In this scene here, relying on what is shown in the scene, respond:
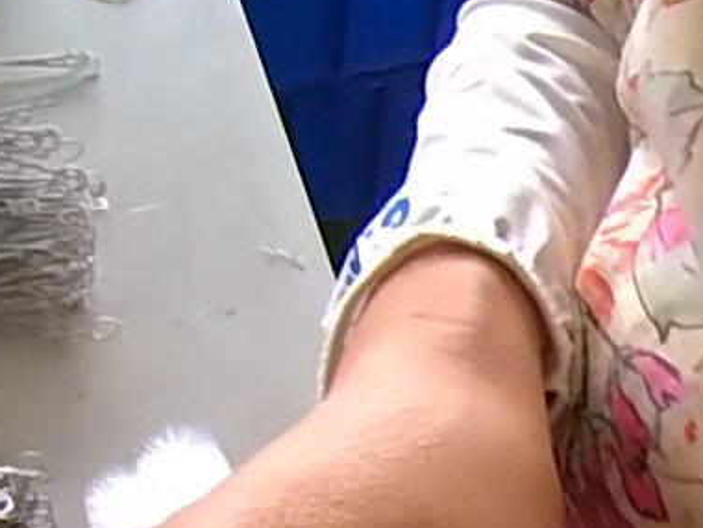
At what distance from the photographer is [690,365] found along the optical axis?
19.8 cm

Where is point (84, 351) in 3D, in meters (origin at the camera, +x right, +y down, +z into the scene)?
(-0.096, 0.031, 0.382)

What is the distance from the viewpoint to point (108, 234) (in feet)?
1.391

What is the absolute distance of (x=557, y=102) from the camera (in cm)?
27.8

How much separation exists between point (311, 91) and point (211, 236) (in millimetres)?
760

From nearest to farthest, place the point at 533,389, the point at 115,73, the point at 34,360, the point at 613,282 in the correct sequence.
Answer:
the point at 533,389
the point at 613,282
the point at 34,360
the point at 115,73

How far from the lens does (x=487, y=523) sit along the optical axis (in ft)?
0.515

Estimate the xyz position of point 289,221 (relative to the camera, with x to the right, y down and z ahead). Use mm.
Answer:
(-25, -17, 429)

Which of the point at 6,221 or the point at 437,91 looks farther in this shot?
the point at 6,221

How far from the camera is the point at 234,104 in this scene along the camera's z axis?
1.561 ft

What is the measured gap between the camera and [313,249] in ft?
1.391

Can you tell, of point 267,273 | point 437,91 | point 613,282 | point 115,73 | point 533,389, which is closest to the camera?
point 533,389

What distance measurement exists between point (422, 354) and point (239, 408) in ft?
0.667

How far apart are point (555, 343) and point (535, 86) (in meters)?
0.091

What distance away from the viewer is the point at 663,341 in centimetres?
20.5

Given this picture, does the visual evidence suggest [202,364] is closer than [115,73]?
Yes

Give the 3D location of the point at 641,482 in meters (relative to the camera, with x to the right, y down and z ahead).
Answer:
(0.054, 0.041, 0.203)

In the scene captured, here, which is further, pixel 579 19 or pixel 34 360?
pixel 34 360

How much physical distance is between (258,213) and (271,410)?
88mm

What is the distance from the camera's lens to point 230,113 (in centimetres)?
47.3

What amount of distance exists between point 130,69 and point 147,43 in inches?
0.82

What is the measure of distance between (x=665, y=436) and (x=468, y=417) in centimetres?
4.7

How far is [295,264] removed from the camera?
1.381 feet
